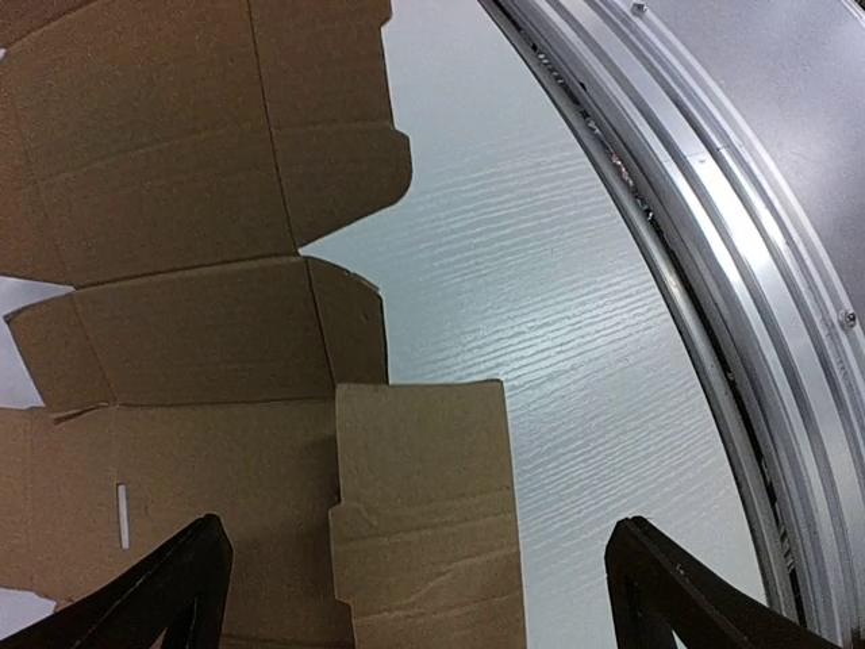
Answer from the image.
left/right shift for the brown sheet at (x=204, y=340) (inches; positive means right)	-3
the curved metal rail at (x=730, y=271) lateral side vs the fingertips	right
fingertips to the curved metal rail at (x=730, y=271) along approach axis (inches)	5
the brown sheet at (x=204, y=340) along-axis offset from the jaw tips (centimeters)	8
